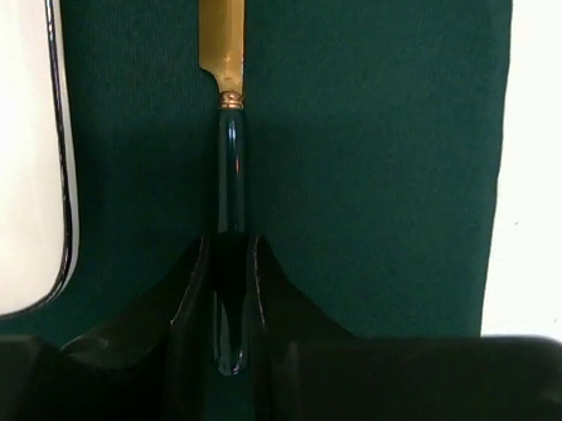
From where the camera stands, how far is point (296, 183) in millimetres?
151

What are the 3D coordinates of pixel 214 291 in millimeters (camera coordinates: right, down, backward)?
(-18, 22, -136)

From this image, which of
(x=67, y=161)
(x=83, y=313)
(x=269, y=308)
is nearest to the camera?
(x=269, y=308)

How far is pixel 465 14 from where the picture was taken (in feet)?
0.464

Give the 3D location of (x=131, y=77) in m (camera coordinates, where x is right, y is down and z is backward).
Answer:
(-0.043, -0.038, -0.139)

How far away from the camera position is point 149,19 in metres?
0.137

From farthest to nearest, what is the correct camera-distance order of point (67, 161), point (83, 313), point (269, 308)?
point (83, 313) > point (67, 161) > point (269, 308)

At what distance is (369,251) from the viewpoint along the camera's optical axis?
156 mm

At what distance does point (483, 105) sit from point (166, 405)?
0.407 feet

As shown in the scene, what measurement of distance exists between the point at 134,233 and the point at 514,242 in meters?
0.119

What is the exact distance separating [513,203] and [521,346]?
138 mm

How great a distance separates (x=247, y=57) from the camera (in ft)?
0.458

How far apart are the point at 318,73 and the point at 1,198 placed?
0.098 meters

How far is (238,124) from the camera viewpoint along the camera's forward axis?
13.6 centimetres

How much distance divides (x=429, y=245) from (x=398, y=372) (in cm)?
12.8

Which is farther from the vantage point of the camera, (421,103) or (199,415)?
(421,103)

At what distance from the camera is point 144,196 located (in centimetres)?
14.5

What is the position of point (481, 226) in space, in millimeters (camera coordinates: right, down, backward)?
(62, 5, -158)

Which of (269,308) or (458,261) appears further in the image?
(458,261)

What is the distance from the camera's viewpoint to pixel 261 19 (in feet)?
0.456

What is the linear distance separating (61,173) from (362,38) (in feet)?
0.304

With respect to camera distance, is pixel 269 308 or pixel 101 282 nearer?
pixel 269 308

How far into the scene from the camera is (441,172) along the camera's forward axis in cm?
15.1
